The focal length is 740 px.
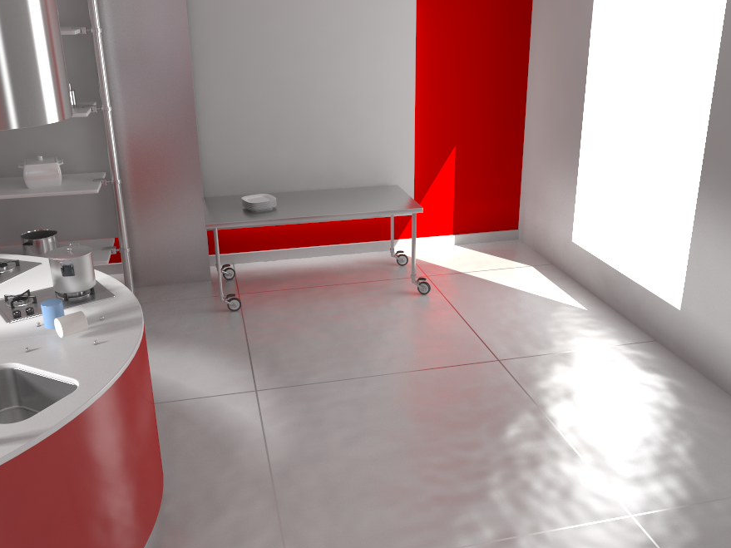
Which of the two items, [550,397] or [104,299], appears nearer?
[104,299]

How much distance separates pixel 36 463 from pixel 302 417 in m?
1.85

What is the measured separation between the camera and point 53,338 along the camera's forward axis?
116 inches

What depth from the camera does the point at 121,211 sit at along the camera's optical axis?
530 cm

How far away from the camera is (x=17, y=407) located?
2.81 meters

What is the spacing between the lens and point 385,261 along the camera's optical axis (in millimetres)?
6290

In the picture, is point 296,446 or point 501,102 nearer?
point 296,446

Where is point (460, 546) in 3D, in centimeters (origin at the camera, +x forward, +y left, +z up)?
(307, -39, -113)

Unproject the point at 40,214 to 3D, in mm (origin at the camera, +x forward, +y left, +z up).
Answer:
(5515, 2411, 439)

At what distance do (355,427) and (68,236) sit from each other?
9.77 feet

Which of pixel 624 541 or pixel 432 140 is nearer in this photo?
pixel 624 541

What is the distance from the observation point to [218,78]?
17.9ft

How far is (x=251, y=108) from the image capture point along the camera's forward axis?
558 centimetres

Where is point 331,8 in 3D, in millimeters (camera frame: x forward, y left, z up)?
(5459, 253, 1971)

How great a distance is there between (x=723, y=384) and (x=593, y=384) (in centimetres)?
73

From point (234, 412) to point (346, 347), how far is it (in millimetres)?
980

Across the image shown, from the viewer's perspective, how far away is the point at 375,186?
595cm

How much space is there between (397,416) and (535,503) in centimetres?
95

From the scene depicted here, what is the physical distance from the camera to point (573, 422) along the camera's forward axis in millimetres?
3918

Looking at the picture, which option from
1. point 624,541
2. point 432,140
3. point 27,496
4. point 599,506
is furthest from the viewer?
point 432,140

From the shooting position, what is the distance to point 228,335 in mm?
4973

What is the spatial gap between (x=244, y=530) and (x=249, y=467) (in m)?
0.45

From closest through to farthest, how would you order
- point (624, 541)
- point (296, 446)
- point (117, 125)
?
point (624, 541)
point (296, 446)
point (117, 125)
